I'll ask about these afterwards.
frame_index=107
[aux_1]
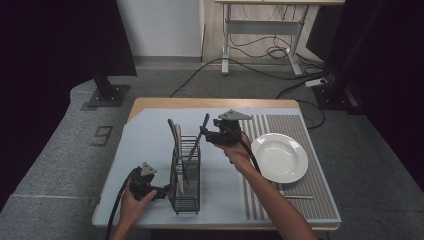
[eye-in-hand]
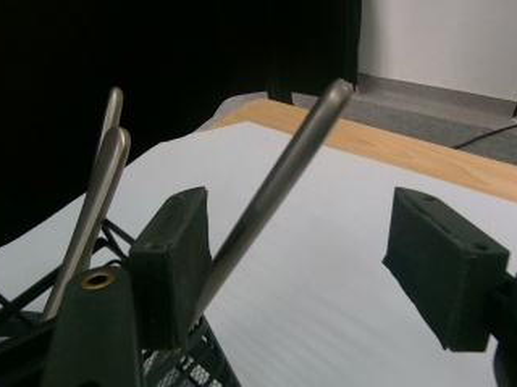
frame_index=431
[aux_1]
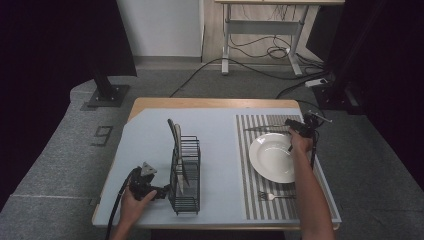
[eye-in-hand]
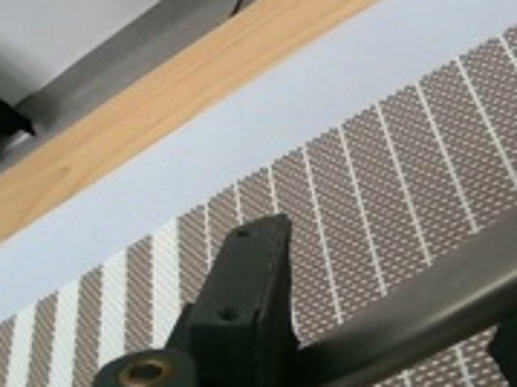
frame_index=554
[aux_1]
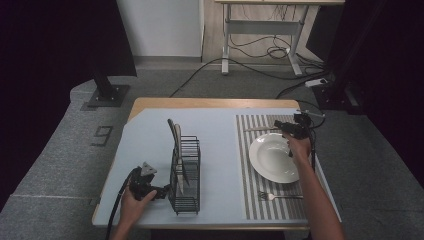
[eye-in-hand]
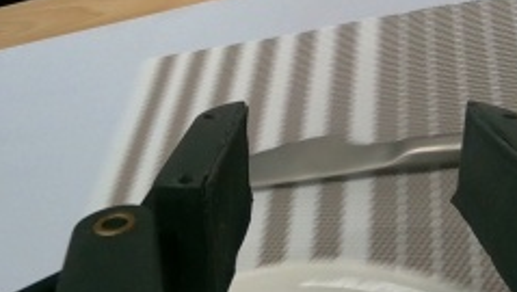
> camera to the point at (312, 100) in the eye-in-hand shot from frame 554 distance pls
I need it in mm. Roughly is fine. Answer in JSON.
{"answer_mm": 221}
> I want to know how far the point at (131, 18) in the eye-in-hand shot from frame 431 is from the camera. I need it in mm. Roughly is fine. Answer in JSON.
{"answer_mm": 1774}
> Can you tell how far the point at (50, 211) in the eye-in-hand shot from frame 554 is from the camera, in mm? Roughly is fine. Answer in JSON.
{"answer_mm": 268}
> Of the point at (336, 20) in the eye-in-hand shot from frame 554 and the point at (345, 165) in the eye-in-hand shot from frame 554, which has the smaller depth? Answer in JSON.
{"answer": "point at (345, 165) in the eye-in-hand shot from frame 554"}
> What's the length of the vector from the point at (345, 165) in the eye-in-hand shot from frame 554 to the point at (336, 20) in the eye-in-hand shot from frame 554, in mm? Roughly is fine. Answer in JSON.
{"answer_mm": 90}
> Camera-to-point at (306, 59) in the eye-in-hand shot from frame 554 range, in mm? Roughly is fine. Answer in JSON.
{"answer_mm": 237}
